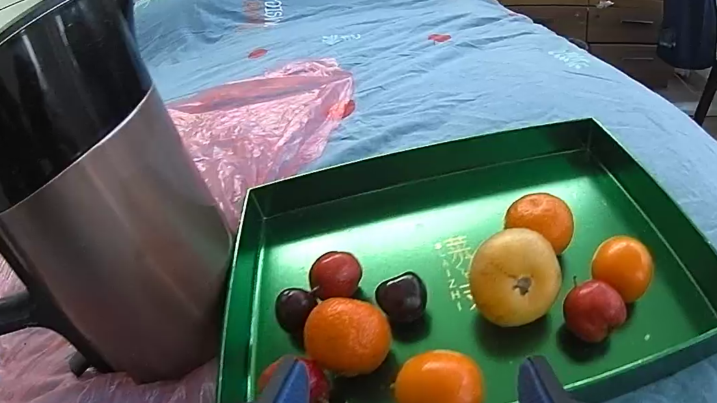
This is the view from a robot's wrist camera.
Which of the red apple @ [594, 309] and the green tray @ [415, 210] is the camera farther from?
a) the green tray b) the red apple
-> a)
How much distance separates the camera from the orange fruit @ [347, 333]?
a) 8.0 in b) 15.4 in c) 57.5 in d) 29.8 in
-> a)
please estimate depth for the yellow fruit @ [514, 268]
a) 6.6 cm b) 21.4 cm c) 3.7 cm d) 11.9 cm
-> b)
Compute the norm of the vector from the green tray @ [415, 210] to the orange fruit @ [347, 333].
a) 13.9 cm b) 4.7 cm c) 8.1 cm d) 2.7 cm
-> a)
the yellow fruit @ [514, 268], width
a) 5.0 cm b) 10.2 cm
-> a)
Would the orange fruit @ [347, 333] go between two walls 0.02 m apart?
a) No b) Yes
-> a)
